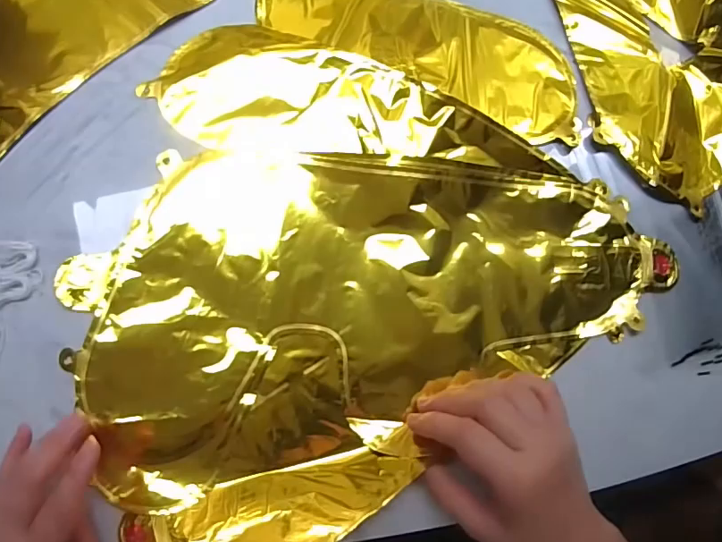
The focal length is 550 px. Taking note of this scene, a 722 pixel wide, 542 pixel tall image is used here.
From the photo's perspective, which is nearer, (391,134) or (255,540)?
(255,540)

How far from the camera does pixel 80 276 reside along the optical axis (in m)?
0.35

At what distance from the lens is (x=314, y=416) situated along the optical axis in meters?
0.34

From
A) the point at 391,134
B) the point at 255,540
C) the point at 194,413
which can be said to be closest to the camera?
the point at 255,540

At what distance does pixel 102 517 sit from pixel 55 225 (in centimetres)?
21.0

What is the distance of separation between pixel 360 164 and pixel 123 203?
0.17 metres

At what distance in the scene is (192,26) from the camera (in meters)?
0.40

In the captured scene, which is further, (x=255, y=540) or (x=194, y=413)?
(x=194, y=413)

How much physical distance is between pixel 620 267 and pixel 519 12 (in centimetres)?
23.7

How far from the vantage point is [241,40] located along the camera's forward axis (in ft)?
1.30

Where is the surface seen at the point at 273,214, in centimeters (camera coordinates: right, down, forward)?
(-5.8, -3.9, 36.7)

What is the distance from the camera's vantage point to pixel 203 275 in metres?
0.36

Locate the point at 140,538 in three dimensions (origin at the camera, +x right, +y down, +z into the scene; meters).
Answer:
(-0.143, 0.171, 0.306)

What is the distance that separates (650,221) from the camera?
1.302ft

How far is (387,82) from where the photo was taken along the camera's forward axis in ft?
1.26

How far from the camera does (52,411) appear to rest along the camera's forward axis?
0.33 metres

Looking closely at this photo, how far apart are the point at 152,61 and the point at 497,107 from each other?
0.27 m

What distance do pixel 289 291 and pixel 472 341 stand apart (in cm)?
12.7

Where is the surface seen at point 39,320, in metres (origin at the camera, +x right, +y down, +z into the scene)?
(-0.224, 0.029, 0.338)

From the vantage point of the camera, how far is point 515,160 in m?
0.39

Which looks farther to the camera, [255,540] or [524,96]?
[524,96]

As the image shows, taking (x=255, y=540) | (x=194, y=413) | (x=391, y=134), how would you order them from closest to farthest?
(x=255, y=540), (x=194, y=413), (x=391, y=134)

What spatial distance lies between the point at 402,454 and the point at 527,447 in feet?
0.27
